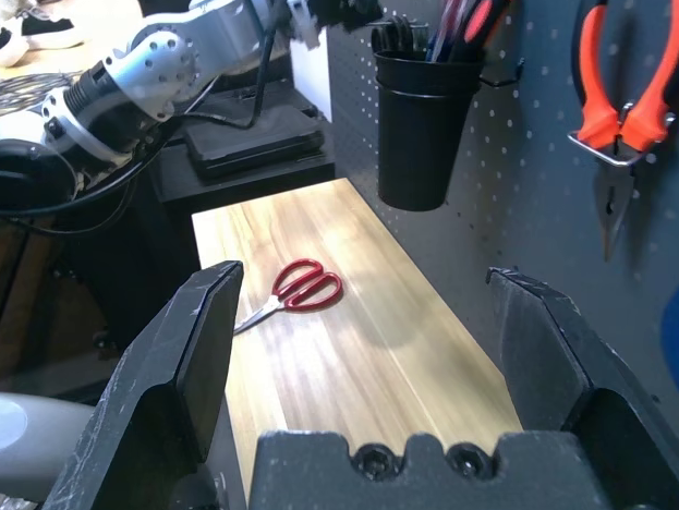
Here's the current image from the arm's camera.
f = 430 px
Of the surface at [70, 259] and the surface at [673, 227], the one in front from the camera's view is the surface at [673, 227].
The surface at [205, 208] is at a depth of 103.5 cm.
The straight-line distance between the surface at [201, 258] and the surface at [673, 227] is 57.3 cm.
The surface at [663, 167] is at a depth of 24.6 cm.
From the lens, the surface at [554, 229] is about 34.5 cm away.
